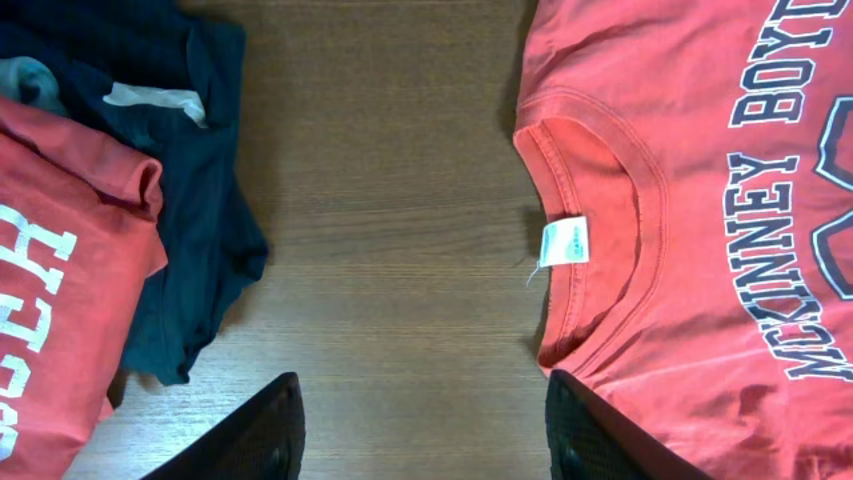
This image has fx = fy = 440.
If the camera pans left, will the fabric at x=81, y=198 drift toward the middle of the frame? -> yes
If someone blew on the navy garment at x=104, y=42 from the side facing the middle of the photo, which way would it drift in the image, left or right? -> left
